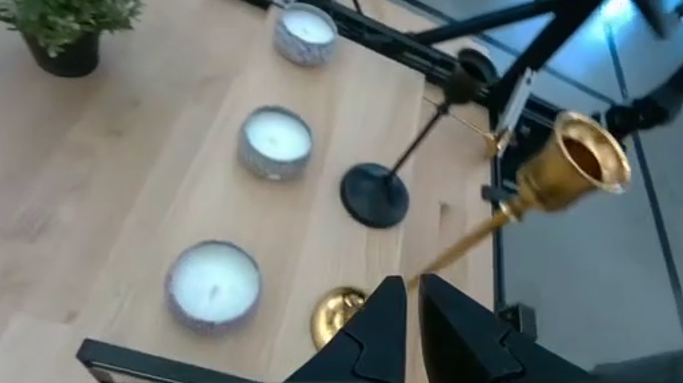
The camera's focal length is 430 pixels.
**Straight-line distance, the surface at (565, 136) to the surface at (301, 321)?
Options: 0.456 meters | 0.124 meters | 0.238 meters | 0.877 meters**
0.238 meters

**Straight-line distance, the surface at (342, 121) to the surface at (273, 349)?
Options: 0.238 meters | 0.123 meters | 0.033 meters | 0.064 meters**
0.238 meters

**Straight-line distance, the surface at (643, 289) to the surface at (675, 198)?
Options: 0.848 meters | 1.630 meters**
0.848 meters

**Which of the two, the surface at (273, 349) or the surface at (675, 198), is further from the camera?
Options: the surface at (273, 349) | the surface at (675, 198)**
the surface at (675, 198)

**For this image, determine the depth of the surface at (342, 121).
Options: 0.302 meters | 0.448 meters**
0.448 meters

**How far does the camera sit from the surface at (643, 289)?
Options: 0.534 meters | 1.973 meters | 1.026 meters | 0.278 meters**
1.973 meters

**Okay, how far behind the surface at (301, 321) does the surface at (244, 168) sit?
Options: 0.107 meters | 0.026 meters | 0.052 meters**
0.052 meters

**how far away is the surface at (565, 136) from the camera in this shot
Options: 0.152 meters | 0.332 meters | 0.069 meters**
0.152 meters

